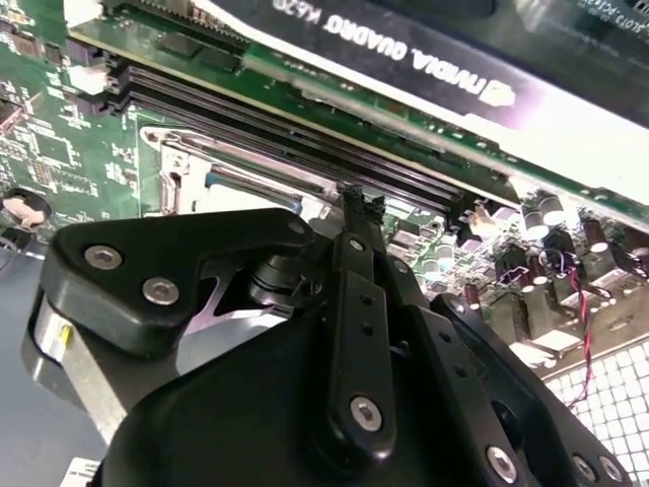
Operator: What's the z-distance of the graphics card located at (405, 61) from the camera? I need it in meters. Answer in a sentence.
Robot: The graphics card located at (405, 61) appears at a camera distance of 0.057 meters.
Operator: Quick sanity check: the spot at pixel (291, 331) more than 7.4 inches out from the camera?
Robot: No
